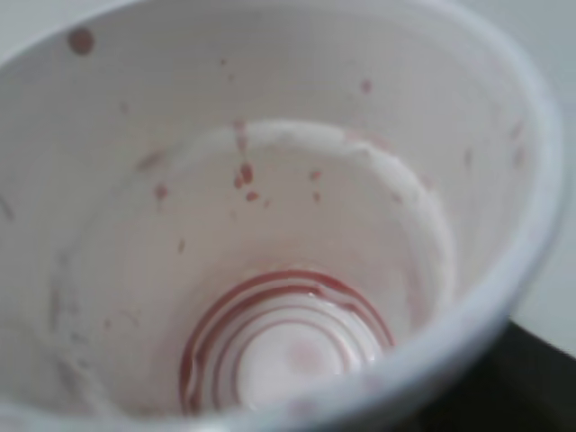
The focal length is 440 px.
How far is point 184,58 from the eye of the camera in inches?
2.93

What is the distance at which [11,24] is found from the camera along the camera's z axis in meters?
0.266

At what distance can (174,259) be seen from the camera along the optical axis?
0.091 metres

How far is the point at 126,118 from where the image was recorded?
74 millimetres

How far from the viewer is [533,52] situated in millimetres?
189

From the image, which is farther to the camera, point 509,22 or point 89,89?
point 509,22

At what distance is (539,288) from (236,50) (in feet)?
0.325

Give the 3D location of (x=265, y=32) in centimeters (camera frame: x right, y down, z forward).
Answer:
(-0.4, -2.8, 7.4)

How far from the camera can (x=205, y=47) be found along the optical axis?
7.5cm

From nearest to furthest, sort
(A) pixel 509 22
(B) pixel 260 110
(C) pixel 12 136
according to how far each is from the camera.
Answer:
(C) pixel 12 136
(B) pixel 260 110
(A) pixel 509 22

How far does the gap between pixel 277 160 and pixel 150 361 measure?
0.053 m

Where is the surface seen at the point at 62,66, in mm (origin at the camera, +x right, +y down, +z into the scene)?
(-33, -19, 64)

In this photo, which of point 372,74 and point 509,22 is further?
point 509,22

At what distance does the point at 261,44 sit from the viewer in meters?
0.075

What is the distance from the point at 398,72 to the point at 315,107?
17 millimetres

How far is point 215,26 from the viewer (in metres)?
0.073

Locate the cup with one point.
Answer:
[271, 226]

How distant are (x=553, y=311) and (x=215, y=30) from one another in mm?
105
